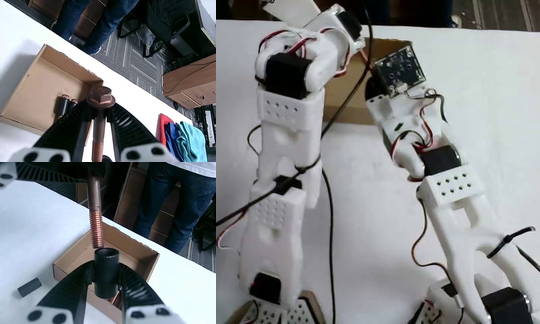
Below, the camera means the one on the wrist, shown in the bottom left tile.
Question: Quick check: width of the loose black sleeve @ <29, 287>?
[1] 17 millimeters [2] 34 millimeters
Answer: 1

Question: How far from the camera would you say the loose black sleeve @ <29, 287> is?
[1] 437 millimeters [2] 261 millimeters
Answer: 2

